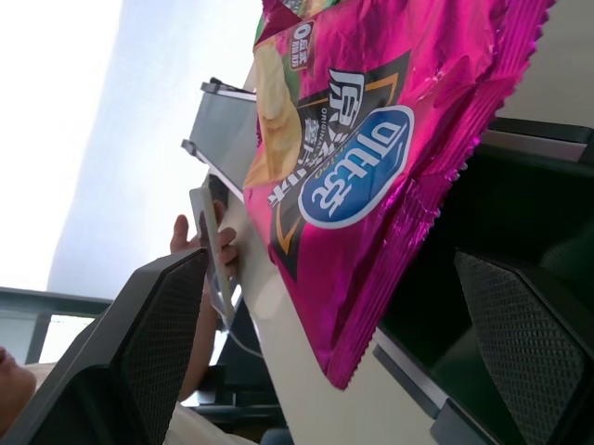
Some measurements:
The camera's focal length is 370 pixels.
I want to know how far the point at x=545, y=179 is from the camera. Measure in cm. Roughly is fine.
about 10 cm
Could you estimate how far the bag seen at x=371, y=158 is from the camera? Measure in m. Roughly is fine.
about 0.11 m
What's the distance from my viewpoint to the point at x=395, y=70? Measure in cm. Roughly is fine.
about 11 cm
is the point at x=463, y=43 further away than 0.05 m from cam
yes
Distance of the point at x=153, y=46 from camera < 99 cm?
yes
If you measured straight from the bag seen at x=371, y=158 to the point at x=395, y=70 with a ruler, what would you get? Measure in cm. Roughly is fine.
about 3 cm
